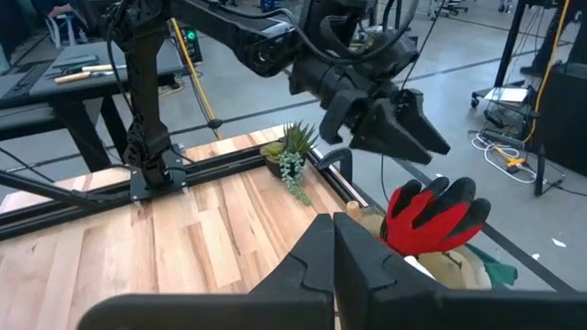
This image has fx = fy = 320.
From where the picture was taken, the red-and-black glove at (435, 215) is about 0.353 metres away.
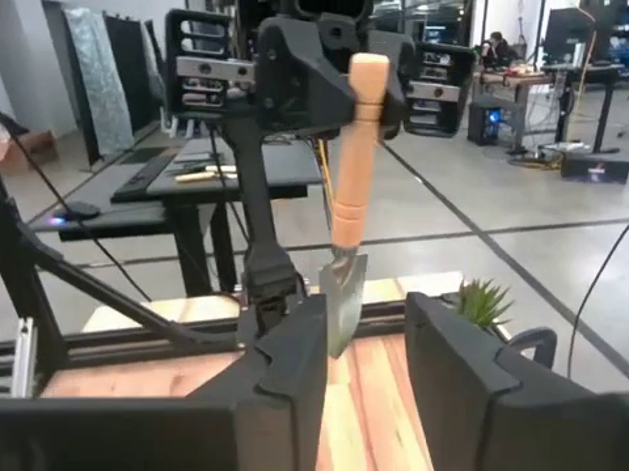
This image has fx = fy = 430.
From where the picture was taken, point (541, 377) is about 0.063 metres away.
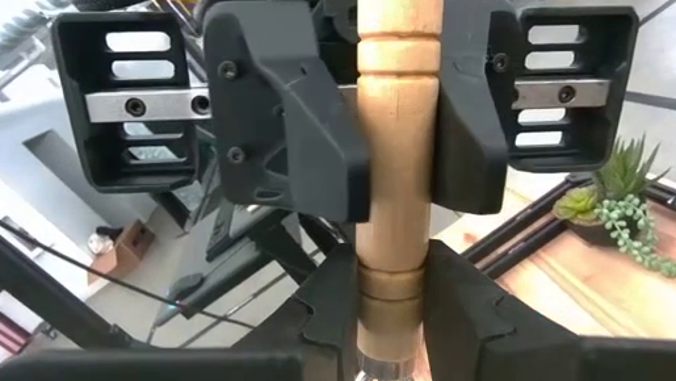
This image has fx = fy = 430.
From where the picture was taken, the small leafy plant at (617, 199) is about 0.521 metres away.
